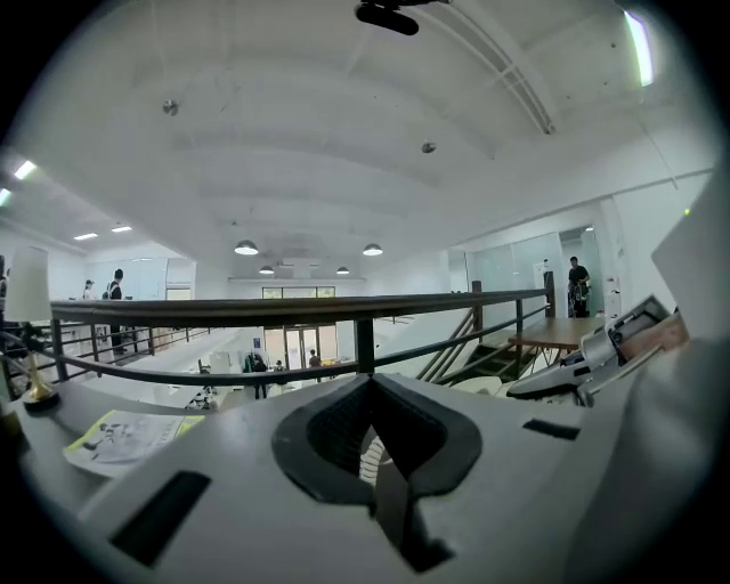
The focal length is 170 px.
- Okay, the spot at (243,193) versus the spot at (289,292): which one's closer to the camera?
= spot at (243,193)
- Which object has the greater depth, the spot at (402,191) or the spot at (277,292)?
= spot at (277,292)
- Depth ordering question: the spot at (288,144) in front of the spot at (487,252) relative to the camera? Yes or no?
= yes
